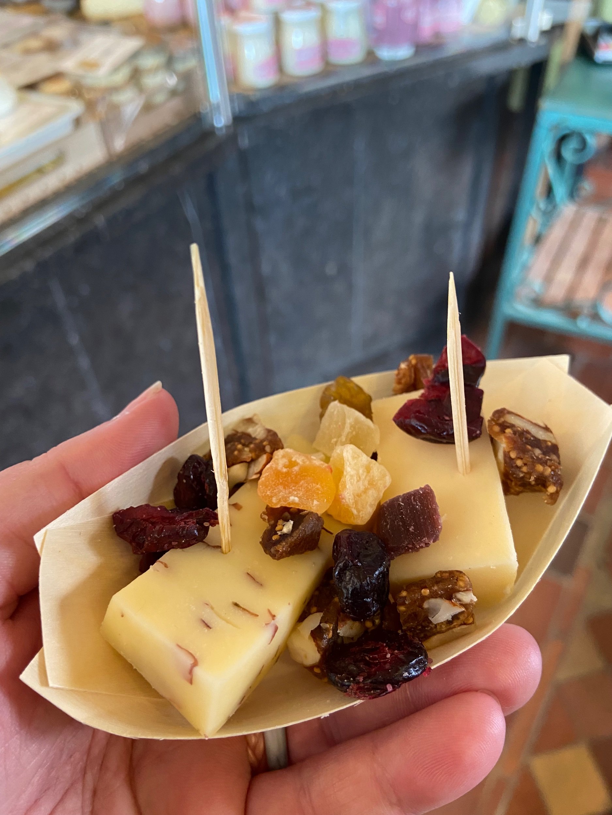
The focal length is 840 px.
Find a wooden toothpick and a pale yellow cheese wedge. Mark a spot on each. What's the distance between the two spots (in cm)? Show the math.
Wooden toothpick: pixel (212, 398), depth ≈ 14.5 cm
Pale yellow cheese wedge: pixel (211, 616), depth ≈ 14.5 cm
Difference across the image ≈ 3.8 cm
Depth difference = 14.5 − 14.5 = 0.0 cm
Distance = √(difference across the image² + depth difference²) = √(3.8² + 0.0²) = 3.8 cm
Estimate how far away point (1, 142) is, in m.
0.209
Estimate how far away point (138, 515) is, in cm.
15.5
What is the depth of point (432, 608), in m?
0.150
